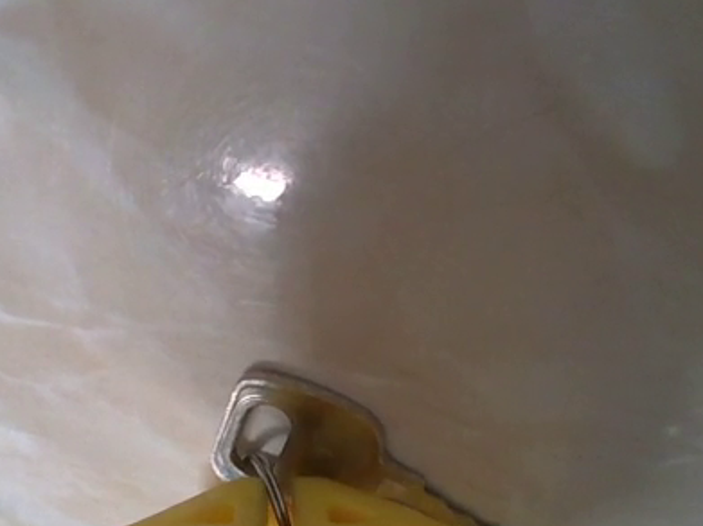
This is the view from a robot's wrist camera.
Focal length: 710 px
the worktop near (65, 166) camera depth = 0.08 m.
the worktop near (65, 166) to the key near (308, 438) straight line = 0.04 m.
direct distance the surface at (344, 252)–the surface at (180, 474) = 0.05 m.
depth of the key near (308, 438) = 0.09 m.
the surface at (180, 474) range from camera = 0.11 m.
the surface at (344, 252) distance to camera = 0.07 m.
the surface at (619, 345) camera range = 0.07 m.
